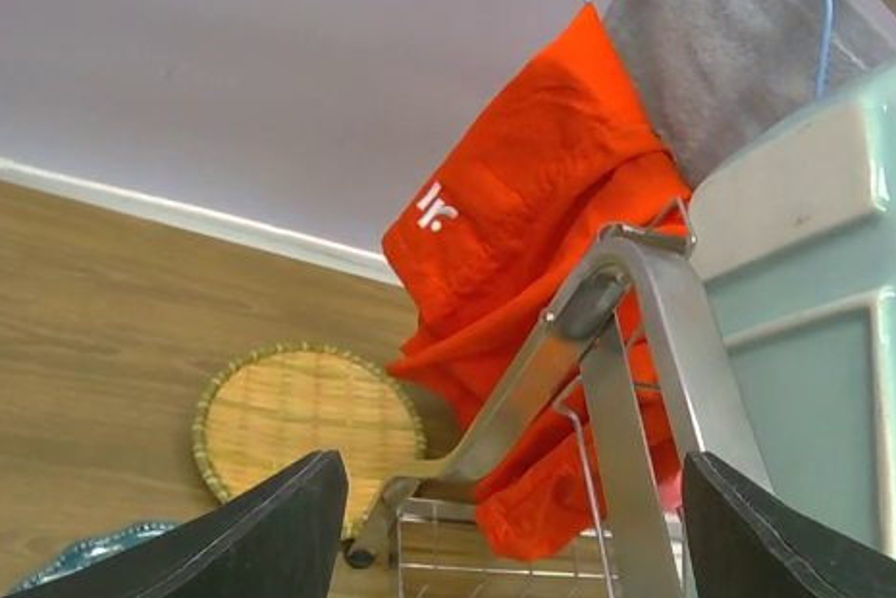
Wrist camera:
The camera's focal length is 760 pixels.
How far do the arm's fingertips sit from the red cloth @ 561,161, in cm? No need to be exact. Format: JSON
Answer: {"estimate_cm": 33}
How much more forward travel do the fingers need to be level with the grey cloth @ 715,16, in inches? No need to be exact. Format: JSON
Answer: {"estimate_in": 13}
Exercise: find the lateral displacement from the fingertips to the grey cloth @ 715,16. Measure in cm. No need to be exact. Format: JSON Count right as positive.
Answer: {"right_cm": 10}
